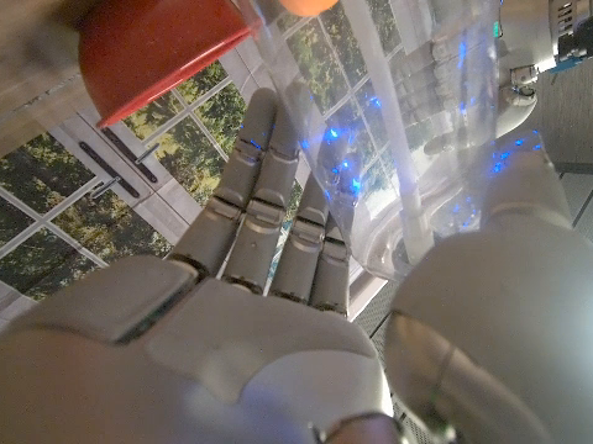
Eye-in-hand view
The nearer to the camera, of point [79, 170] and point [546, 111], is point [79, 170].
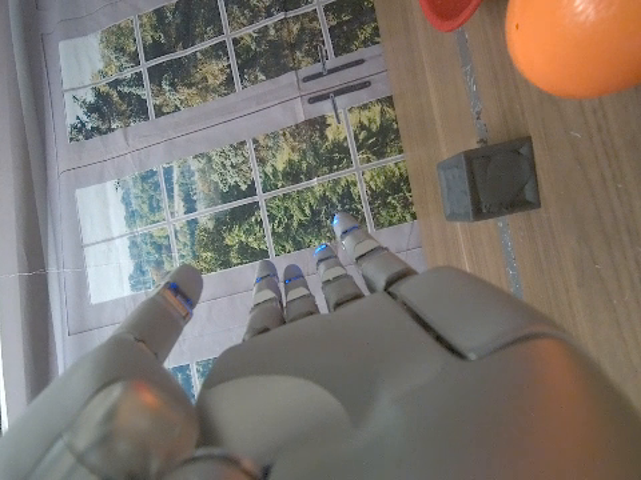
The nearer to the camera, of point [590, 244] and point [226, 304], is point [590, 244].
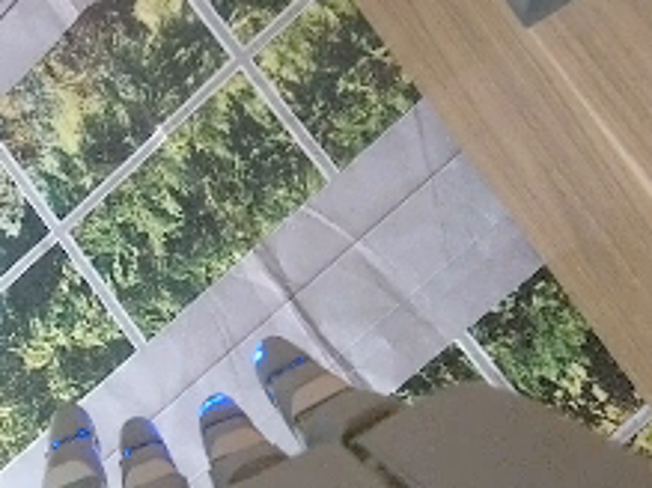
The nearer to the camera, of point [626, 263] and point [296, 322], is point [626, 263].
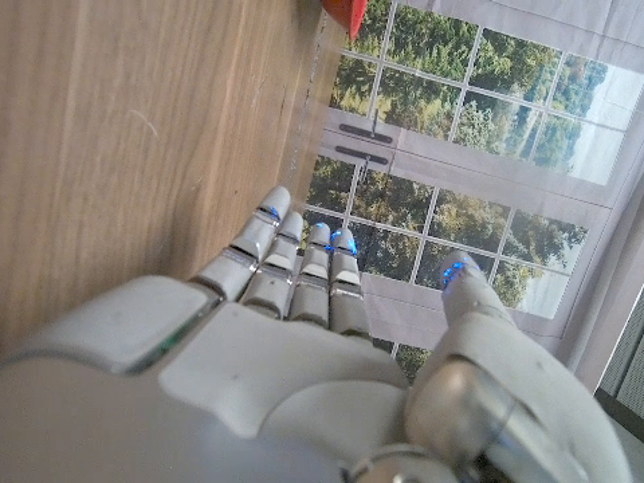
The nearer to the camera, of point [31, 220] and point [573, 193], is point [31, 220].
